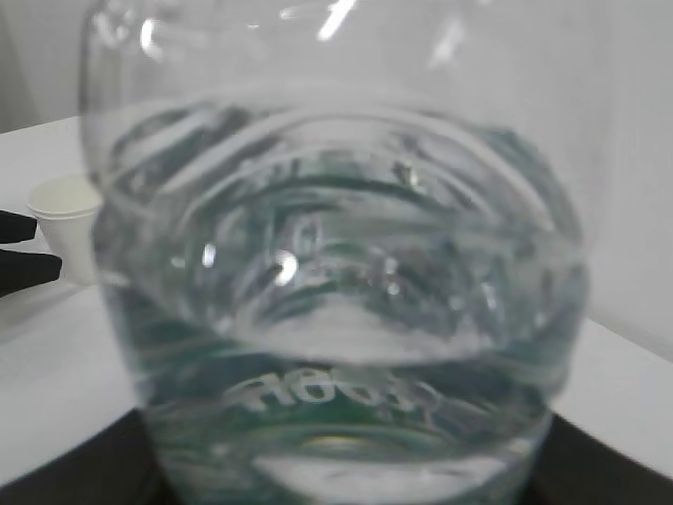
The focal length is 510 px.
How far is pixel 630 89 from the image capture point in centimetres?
39.0

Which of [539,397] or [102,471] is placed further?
[539,397]

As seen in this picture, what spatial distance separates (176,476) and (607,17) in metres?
0.421

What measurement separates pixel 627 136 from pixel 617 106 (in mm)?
25

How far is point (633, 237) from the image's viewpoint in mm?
440

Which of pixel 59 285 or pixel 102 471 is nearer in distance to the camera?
pixel 102 471

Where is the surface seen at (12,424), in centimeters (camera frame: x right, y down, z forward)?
(-23.0, 13.4, 36.6)

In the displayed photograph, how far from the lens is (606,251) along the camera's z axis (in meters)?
0.460

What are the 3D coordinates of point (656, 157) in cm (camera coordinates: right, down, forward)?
(24.4, -5.9, 40.0)

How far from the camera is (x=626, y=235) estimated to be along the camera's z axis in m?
0.443

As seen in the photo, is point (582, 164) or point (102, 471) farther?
point (582, 164)

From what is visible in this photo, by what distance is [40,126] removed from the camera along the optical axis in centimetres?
77.6

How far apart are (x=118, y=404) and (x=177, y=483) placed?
359mm

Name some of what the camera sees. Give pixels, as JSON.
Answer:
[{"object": "bottle", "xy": [337, 317]}]

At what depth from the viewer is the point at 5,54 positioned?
0.965m

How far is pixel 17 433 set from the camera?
361 millimetres

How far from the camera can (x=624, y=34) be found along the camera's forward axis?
0.375 meters

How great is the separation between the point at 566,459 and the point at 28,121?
116.0cm
